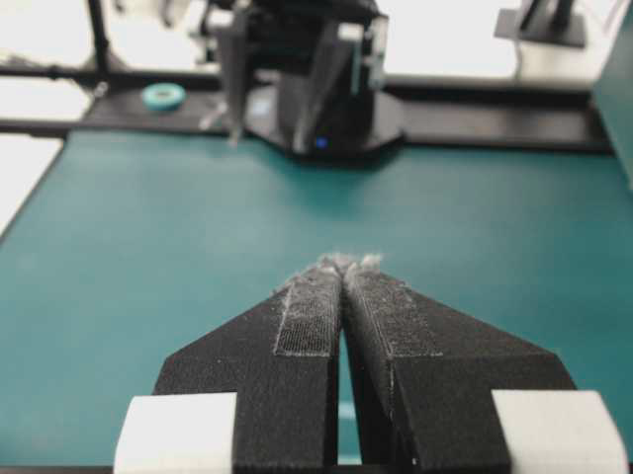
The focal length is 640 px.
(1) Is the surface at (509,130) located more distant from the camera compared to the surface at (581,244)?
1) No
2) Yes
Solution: 2
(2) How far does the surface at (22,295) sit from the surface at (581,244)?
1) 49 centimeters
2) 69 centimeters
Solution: 1
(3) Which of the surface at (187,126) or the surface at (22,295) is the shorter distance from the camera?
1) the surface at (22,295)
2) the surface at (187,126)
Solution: 1
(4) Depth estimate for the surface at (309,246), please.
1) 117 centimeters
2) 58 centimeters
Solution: 2
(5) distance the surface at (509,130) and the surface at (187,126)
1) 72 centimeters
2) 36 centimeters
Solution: 2
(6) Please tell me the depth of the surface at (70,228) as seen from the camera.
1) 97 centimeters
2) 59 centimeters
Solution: 2
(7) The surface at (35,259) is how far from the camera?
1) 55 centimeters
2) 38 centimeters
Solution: 1
